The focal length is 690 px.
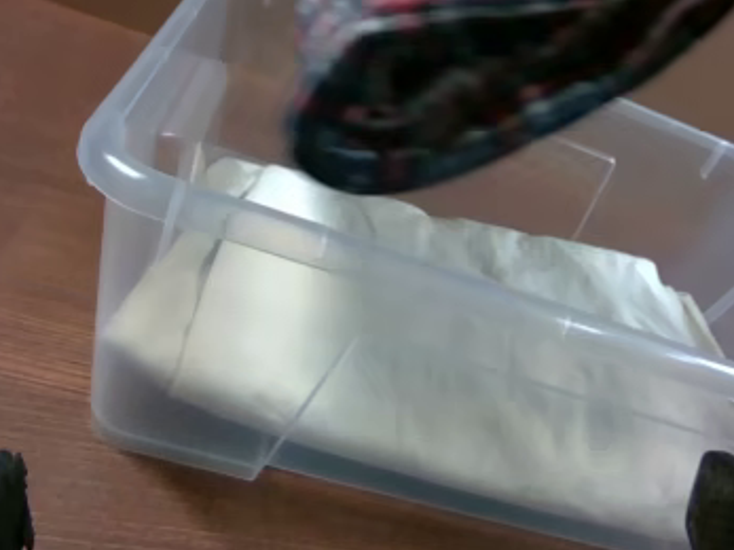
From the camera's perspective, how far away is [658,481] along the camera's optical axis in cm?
29.3

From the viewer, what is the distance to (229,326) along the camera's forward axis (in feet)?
0.777

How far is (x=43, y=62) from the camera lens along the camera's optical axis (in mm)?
473

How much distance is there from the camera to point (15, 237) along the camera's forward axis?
0.339 m

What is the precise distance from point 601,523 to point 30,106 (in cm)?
40.3

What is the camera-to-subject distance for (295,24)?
41.2 centimetres

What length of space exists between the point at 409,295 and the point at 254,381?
0.075 metres

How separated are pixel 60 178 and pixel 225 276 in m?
0.213

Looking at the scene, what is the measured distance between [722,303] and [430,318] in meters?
0.309

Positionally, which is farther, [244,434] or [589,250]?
[589,250]

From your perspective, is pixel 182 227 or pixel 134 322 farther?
pixel 134 322

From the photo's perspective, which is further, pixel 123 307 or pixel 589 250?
pixel 589 250

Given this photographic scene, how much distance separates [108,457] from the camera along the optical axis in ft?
0.890

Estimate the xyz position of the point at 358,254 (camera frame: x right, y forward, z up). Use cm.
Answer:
(-0.3, 20.4, 0.6)

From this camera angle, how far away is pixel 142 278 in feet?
0.737

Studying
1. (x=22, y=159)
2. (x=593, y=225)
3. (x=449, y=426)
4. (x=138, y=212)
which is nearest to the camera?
(x=138, y=212)

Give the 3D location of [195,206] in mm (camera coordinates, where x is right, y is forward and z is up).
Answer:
(-49, 197, 20)

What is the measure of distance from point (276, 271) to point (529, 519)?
18.3cm

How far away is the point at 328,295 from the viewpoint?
0.226 m

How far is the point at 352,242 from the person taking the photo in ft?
0.673

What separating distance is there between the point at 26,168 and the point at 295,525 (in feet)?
0.821

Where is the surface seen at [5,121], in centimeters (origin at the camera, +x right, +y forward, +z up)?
(-21.8, 40.6, 9.2)

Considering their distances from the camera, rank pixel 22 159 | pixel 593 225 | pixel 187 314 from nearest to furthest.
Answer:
pixel 187 314 < pixel 22 159 < pixel 593 225
